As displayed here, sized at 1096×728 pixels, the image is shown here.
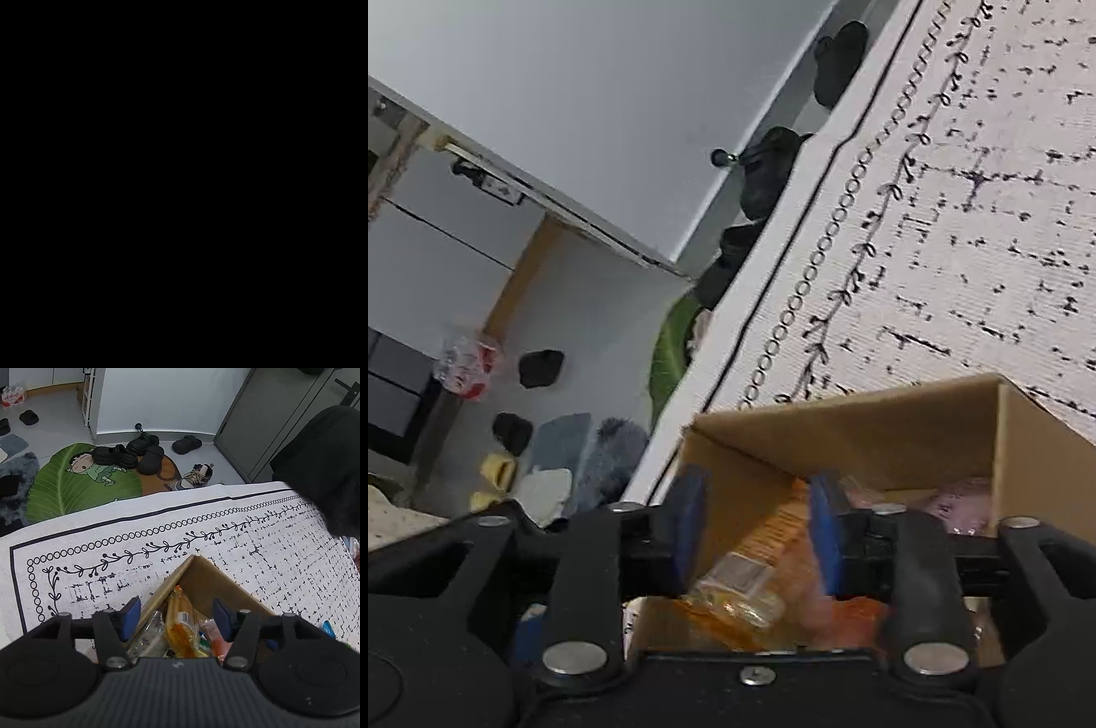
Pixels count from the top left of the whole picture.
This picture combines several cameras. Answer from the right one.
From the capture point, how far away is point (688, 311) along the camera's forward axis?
1.37 metres

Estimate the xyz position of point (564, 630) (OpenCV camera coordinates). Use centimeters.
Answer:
(-1.9, 3.0, 6.3)

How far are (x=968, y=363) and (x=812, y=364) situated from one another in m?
0.11

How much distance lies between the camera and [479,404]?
2292mm

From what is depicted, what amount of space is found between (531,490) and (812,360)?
1.43 m

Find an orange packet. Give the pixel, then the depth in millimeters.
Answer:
(747, 573), 223 millimeters

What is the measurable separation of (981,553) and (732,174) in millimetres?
1347

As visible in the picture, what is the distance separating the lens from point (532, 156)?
116.3cm

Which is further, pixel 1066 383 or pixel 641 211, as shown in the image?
pixel 641 211

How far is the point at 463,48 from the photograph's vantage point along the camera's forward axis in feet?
3.33

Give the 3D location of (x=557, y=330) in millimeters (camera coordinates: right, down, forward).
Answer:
(-563, -108, 1942)

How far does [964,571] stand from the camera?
3.33 inches

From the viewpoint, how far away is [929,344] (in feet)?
0.98

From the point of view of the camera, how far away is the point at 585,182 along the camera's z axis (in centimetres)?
123.4

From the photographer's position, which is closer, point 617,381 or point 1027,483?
point 1027,483

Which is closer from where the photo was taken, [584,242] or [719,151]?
[719,151]

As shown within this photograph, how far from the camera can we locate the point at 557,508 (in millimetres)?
1460

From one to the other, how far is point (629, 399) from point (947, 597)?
4.528 ft
